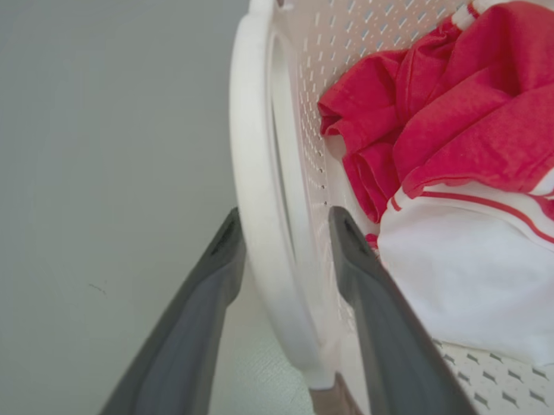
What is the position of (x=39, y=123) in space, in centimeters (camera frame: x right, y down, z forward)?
(-20.0, -7.0, 23.6)

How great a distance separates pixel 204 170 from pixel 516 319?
21.3 cm

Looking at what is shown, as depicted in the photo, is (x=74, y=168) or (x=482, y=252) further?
(x=74, y=168)

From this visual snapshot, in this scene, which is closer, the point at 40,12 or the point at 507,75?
the point at 507,75

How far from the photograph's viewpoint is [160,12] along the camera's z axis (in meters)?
0.226

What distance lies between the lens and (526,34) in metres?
0.125

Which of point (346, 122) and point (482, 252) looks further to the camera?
point (346, 122)

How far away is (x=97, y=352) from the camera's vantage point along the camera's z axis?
0.781ft

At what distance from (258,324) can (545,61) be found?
9.20 inches

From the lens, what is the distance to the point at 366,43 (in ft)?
0.524

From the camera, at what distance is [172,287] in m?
0.231

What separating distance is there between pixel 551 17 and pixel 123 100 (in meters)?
0.274

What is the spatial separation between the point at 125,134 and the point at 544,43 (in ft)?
0.881

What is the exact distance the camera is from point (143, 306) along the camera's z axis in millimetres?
234

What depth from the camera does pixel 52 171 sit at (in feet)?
0.776

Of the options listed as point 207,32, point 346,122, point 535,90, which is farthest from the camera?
point 207,32

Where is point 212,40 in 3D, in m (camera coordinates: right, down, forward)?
(-0.051, -0.132, 0.224)

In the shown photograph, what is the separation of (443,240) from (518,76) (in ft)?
0.281

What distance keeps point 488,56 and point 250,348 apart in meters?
0.241

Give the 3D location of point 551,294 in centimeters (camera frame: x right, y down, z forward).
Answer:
(13.2, 4.2, 13.4)

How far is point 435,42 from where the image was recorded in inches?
6.08

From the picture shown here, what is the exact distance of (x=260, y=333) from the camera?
226 mm

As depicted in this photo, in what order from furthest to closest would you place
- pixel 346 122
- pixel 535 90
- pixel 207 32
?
pixel 207 32, pixel 346 122, pixel 535 90
